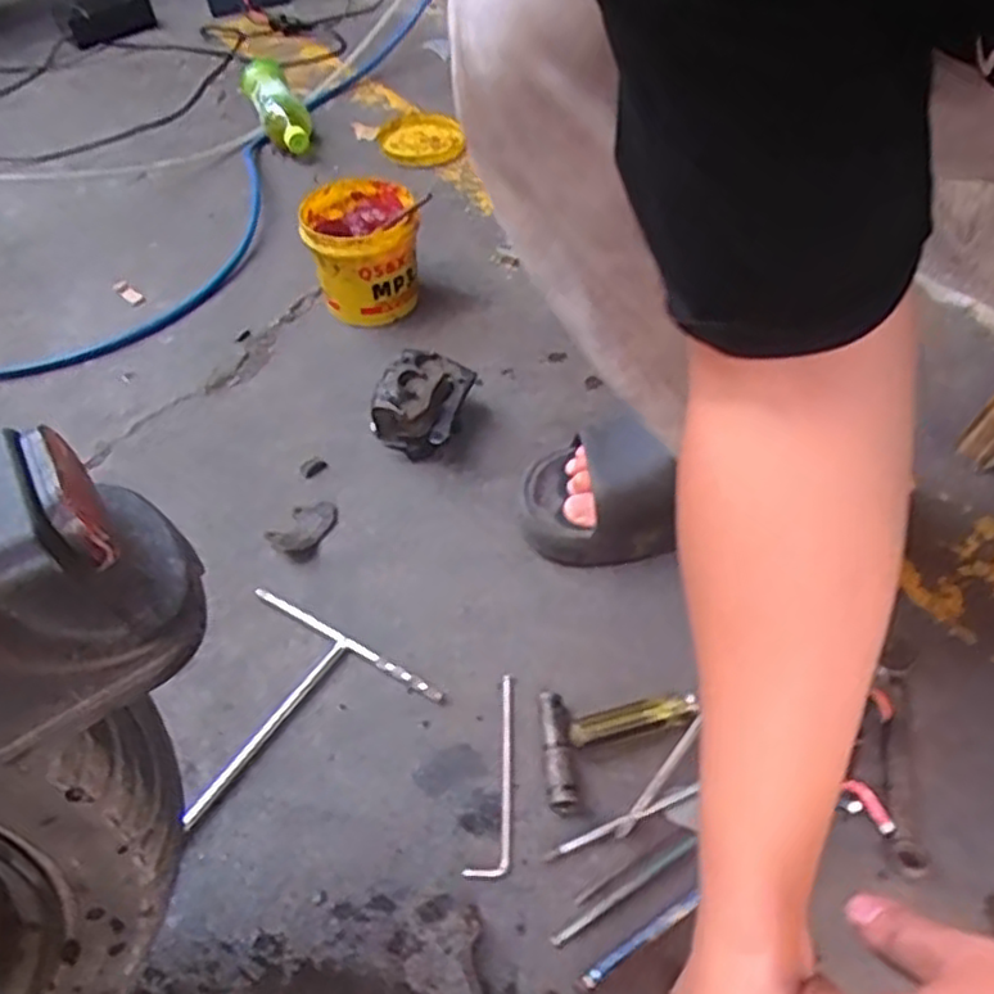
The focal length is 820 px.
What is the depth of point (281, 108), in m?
1.164
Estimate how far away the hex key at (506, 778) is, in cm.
55.5
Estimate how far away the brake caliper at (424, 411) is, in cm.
74.9
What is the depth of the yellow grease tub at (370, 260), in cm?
88.7
